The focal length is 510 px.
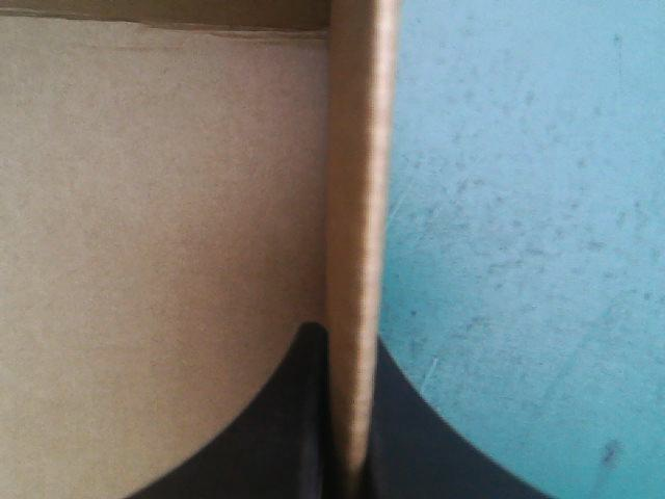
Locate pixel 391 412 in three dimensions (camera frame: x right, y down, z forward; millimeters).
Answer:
(10, 30, 82)

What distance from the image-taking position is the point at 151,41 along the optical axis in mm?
167

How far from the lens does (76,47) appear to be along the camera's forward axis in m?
0.167

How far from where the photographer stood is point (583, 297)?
0.182 meters

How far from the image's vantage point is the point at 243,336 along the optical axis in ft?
0.586

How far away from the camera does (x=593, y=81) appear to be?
17.5 cm

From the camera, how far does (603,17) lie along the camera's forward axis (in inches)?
6.80

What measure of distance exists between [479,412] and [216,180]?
0.408ft

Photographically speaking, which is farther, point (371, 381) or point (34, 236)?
point (34, 236)

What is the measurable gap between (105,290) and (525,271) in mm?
146

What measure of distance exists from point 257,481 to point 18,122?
15.7 cm

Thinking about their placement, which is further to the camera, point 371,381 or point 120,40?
point 120,40

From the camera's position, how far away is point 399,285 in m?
0.182

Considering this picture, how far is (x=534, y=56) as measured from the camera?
0.174 m

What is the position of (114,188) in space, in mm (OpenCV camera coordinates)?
(-72, -12, 172)

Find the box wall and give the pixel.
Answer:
[356, 229]

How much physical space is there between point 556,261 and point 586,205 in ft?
0.072
